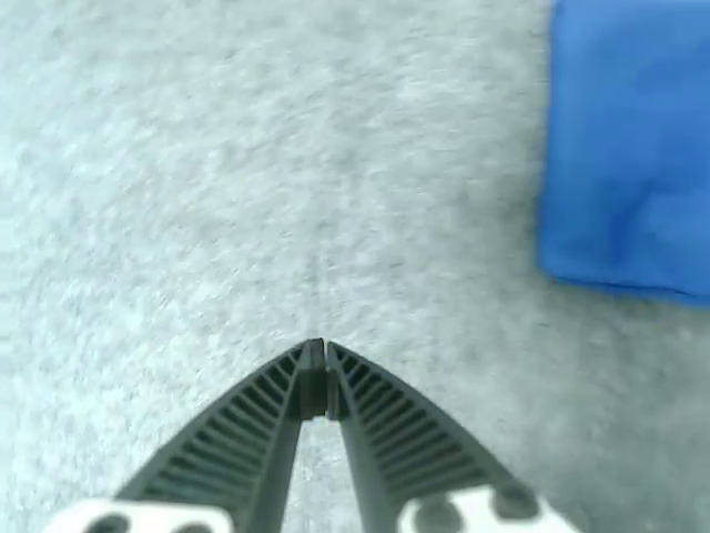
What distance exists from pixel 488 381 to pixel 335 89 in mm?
183

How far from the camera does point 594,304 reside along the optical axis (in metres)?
0.26

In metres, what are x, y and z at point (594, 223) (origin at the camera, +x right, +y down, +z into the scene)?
(0.122, -0.022, 0.254)

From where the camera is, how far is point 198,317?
0.29 m

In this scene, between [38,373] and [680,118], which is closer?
[680,118]

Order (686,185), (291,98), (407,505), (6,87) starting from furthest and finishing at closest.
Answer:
(6,87) > (291,98) > (686,185) > (407,505)

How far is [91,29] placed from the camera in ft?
1.04

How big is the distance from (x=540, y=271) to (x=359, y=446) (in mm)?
198

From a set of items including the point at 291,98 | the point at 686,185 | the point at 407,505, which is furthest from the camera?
the point at 291,98

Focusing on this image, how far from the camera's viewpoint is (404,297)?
0.896 ft

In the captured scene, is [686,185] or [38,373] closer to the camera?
[686,185]

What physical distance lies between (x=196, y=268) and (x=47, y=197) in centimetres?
10.9

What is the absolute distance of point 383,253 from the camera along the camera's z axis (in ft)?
0.91

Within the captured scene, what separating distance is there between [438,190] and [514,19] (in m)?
0.10

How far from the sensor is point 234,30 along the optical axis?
0.30 m

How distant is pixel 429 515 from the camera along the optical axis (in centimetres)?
7.4

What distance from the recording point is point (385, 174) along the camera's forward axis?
280 mm

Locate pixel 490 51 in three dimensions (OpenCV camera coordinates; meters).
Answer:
(0.076, -0.119, 0.277)

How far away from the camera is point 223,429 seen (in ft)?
0.32

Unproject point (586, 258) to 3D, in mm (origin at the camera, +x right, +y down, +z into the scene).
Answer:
(118, -5, 254)

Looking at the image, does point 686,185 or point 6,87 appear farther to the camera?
point 6,87

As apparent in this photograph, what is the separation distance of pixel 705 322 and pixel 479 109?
158 mm

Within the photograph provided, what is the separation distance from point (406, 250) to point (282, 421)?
7.24 inches
